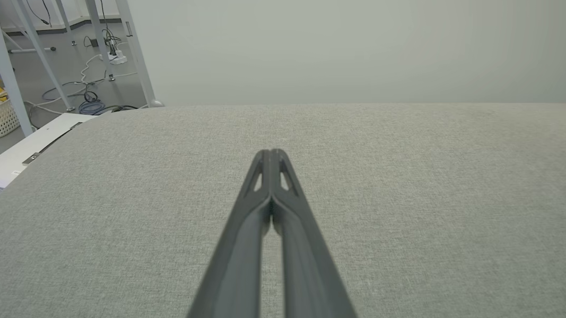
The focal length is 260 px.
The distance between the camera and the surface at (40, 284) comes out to 20.7 cm.
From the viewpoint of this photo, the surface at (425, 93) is 70.6 cm away.
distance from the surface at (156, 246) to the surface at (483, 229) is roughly 31.0 cm
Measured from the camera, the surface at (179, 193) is 28.4 cm away.
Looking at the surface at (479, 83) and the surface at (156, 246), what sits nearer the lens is the surface at (156, 246).
